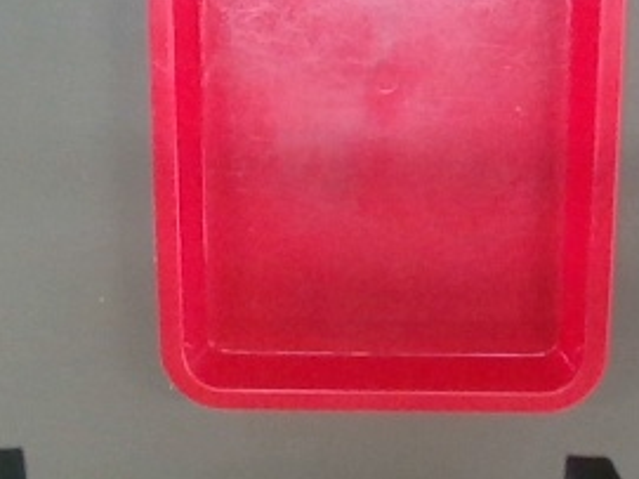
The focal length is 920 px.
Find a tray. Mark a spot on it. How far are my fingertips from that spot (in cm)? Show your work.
Where the fingertips would meet: at (304, 475), depth ≈ 16.4 cm
Tray: at (387, 10), depth ≈ 53.3 cm
Forward = object depth - fingertip depth = 53.3 - 16.4 = 36.9 cm
Right of the fingertips ≈ 2.4 cm
Down from the fingertips ≈ -13.7 cm
Straight-line distance = √(forward² + right² + down²) = √(36.9² + 2.4² + (-13.7)²) = 39.4 cm
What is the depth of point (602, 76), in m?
0.51
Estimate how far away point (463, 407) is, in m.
0.54
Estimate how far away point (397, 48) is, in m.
0.54
